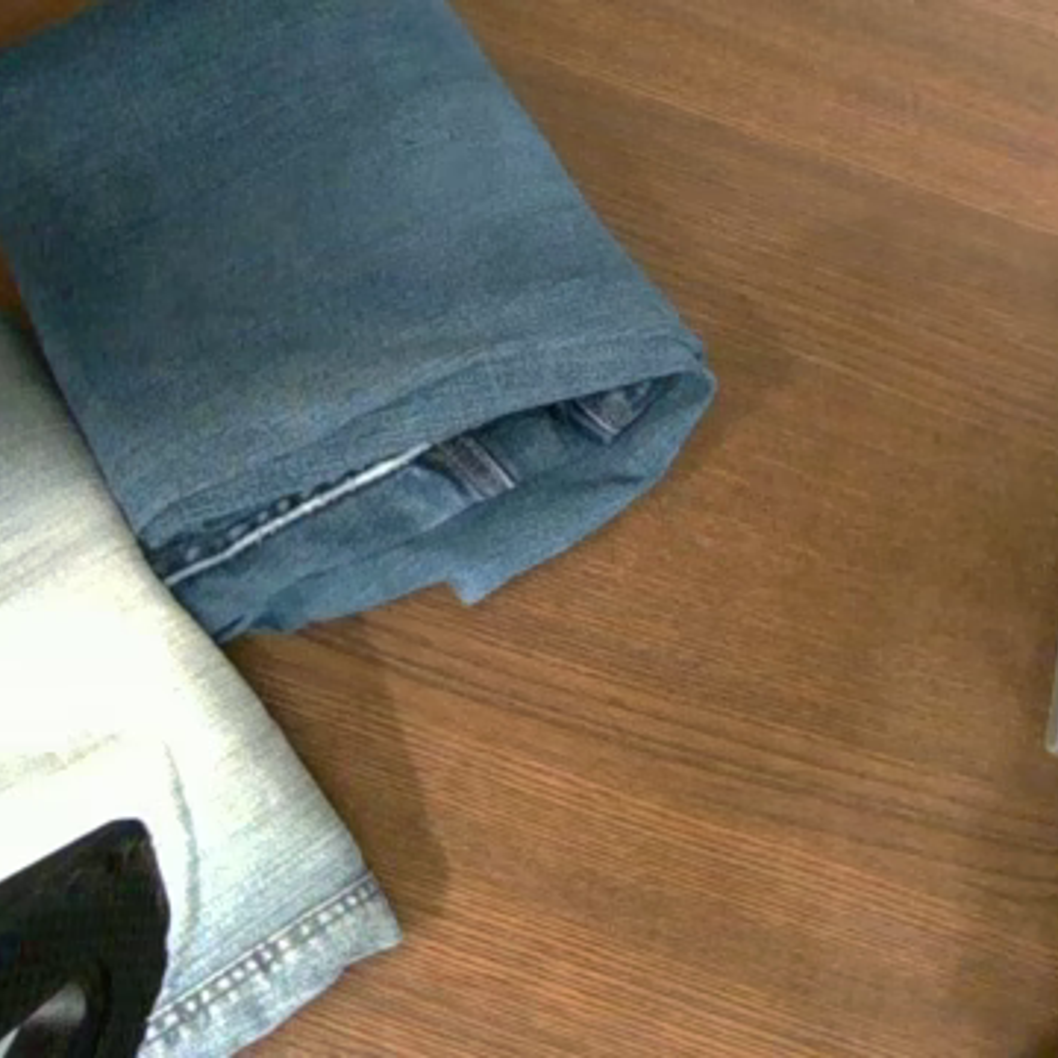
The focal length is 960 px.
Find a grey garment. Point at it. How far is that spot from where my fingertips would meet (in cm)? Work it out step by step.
Where the fingertips would meet: pixel (626, 870), depth ~ 9.5 cm
Grey garment: pixel (380, 371), depth ~ 29.2 cm
Forward = object depth - fingertip depth = 29.2 - 9.5 = 19.7 cm
Right of the fingertips ~ -7.7 cm
Down from the fingertips ~ -8.3 cm
Straight-line distance = sqrt(forward**2 + right**2 + down**2) = sqrt(19.7**2 + (-7.7)**2 + (-8.3)**2) = 22.7 cm
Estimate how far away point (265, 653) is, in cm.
32.1
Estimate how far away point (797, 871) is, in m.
0.315
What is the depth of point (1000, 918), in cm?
31.7
